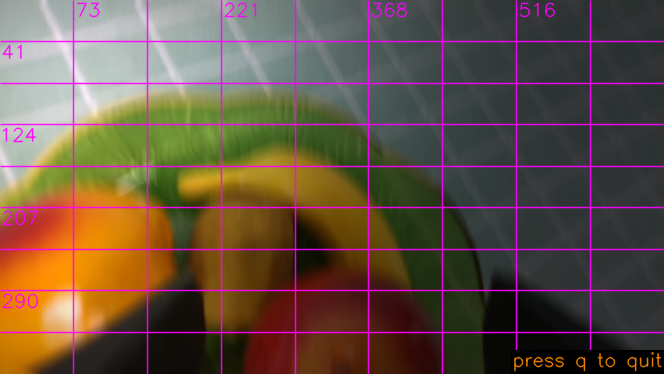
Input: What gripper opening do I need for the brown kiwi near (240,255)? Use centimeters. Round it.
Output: 5 centimetres
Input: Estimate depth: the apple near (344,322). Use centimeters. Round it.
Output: 16 centimetres
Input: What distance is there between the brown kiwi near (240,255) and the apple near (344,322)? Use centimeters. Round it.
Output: 6 centimetres
